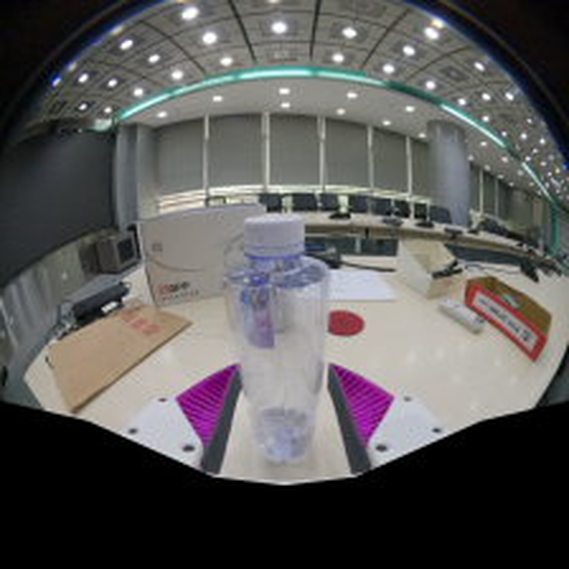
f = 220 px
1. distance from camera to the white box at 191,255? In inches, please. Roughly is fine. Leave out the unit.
19
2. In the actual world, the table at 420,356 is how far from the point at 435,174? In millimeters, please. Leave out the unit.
4928
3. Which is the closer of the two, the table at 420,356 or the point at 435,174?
table at 420,356
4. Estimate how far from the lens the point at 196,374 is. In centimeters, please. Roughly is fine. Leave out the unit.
30
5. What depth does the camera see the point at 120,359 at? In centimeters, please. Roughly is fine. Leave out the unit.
30
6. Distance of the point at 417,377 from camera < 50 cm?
yes
